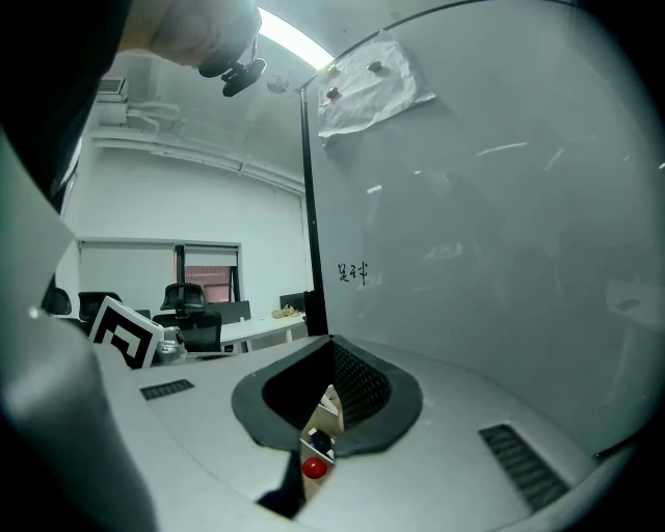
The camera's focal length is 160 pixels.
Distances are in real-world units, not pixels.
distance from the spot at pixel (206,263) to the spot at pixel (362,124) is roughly 2301 mm
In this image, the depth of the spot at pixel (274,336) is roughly 1939 mm.
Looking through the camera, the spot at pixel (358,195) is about 205 mm away.
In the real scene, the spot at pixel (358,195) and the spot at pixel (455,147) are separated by 134 mm, point to point.
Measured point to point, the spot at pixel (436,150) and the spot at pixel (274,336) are 2301 mm apart.
